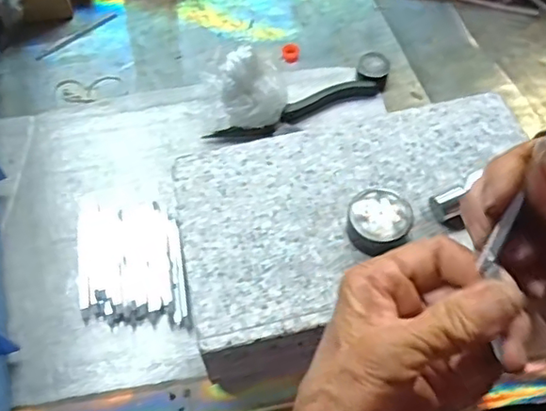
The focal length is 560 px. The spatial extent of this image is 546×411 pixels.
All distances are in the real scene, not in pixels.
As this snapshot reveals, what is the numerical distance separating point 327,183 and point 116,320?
0.184m

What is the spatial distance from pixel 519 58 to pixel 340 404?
43.6 cm

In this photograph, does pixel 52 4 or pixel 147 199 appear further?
pixel 52 4

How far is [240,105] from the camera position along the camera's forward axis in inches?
18.15

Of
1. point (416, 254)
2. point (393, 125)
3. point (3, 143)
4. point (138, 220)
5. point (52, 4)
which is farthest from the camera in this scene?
point (52, 4)

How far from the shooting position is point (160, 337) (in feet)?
1.326

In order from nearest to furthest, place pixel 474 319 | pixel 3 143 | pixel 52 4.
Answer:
pixel 474 319 < pixel 3 143 < pixel 52 4

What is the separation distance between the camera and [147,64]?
549 mm

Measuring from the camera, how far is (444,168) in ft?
1.235

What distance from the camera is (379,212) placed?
0.338m

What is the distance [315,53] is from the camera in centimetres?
55.1

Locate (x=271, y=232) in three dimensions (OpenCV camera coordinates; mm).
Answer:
(-1, 17, 357)

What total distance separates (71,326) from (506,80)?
16.95 inches

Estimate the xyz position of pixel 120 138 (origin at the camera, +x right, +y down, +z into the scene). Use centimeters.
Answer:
(-13.5, -6.0, 49.8)

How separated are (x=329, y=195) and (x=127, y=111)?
0.239 metres

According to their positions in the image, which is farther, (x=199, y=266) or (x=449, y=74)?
(x=449, y=74)

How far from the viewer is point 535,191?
0.215 meters

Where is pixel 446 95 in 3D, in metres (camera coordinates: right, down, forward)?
(0.160, -0.101, 0.514)

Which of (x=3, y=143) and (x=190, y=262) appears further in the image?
(x=3, y=143)

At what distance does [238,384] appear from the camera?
0.383 metres

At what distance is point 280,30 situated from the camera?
1.861 ft

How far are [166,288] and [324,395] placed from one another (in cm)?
22.2

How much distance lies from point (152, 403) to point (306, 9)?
41.3 cm
